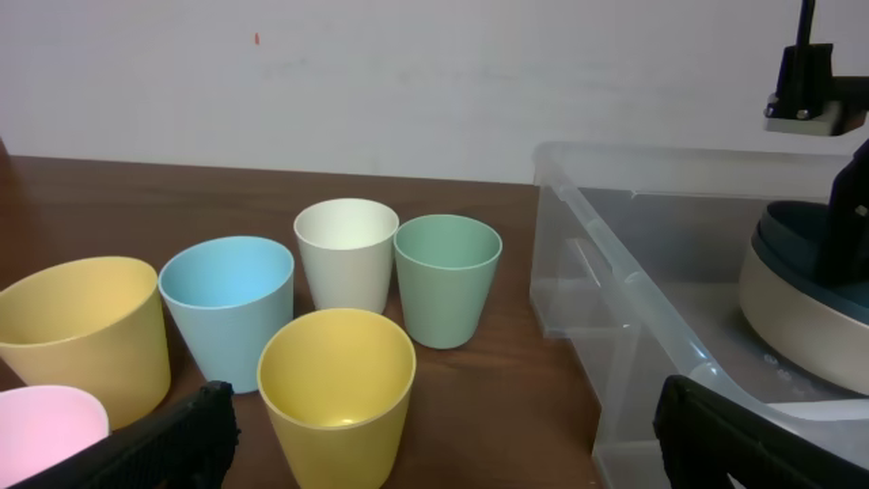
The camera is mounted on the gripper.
**Is the bowl at 801,306 located at the right of the gripper, in this picture? Reply YES or NO.**
YES

**How far ahead, along the approach direction, is the bowl at 801,306 from the gripper fingers? Use centimetres.**
About 18.2 centimetres

